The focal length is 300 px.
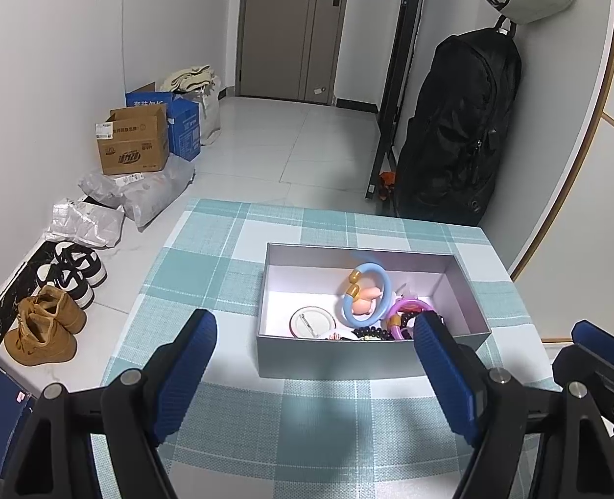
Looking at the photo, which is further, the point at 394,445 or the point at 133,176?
the point at 133,176

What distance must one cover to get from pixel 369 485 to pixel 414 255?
0.205 meters

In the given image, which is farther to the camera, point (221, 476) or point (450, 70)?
point (450, 70)

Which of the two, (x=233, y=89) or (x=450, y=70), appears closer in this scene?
(x=450, y=70)

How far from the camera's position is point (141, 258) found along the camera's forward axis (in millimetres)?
868

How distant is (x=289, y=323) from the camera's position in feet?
0.890

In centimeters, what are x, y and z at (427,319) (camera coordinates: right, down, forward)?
(4.4, 2.6, 10.3)

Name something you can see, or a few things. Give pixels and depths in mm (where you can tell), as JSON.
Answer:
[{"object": "purple ring", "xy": [406, 311]}, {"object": "light blue ring", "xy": [366, 293]}, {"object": "round white badge", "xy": [312, 322], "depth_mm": 272}, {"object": "desk", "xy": [314, 433], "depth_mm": 196}, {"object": "grey box", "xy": [342, 357], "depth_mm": 205}]

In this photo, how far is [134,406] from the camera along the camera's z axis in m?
0.061

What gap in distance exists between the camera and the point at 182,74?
3.942 feet

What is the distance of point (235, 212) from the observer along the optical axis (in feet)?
1.288

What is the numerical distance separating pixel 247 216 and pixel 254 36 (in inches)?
92.70

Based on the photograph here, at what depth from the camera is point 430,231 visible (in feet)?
1.332

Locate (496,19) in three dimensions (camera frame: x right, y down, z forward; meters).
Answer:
(0.433, -0.523, 0.434)

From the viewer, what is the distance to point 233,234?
14.18 inches

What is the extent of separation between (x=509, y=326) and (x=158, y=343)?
0.364 meters

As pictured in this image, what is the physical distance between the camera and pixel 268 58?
6.949 feet

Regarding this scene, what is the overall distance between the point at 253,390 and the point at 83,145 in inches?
45.42
